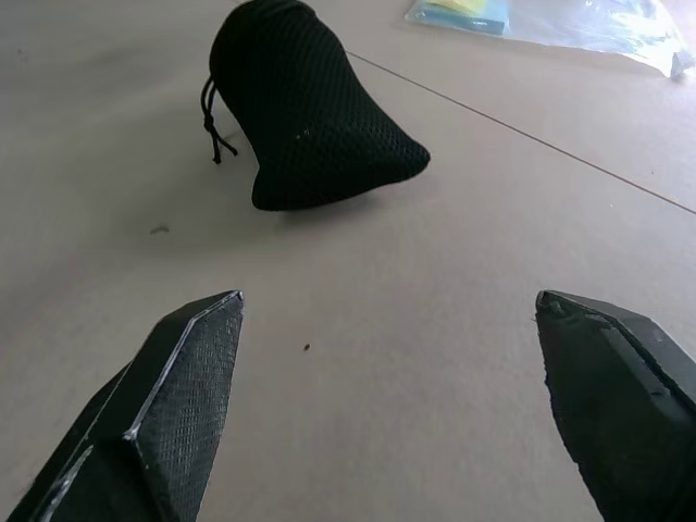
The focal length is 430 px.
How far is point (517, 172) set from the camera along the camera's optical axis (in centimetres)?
24.0

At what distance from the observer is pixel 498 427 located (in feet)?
0.478

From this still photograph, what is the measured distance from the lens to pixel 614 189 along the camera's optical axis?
0.230m

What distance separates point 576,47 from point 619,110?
0.300 feet

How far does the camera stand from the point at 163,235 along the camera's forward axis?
7.97 inches

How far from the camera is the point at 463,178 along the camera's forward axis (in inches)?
9.23

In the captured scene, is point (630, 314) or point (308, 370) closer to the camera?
point (630, 314)

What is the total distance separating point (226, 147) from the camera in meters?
0.245

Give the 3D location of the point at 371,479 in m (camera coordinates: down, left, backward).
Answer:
(0.068, -0.009, -0.134)

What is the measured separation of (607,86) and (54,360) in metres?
0.367

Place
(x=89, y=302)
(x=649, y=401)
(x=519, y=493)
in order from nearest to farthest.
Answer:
(x=649, y=401) < (x=519, y=493) < (x=89, y=302)

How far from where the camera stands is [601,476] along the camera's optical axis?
0.233 feet

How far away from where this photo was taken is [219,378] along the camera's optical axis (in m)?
0.085

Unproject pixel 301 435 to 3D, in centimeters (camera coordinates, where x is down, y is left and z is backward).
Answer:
(5.7, 1.4, -14.0)

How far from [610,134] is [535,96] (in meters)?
0.056

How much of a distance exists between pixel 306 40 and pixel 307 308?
13.7 cm

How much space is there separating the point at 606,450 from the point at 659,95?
1.055ft

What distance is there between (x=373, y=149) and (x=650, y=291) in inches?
5.39

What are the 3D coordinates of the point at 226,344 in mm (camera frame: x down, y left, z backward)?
(18, 25, -92)

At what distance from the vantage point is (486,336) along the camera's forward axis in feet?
0.555

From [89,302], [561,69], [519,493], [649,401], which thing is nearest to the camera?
[649,401]

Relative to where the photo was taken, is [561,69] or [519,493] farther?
[561,69]

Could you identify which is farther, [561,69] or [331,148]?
[561,69]
